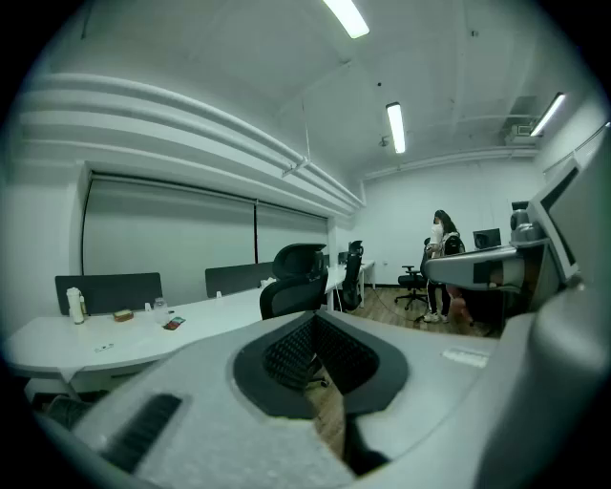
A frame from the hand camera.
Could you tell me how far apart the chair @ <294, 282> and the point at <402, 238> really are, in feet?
About 10.0 ft.
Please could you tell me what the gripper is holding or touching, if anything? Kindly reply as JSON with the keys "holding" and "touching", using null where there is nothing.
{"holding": null, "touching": null}
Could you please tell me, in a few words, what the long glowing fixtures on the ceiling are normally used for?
Lighting the room
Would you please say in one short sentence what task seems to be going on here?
No clear task can be made out, as the view just shows an office with desks and a person standing in the background.
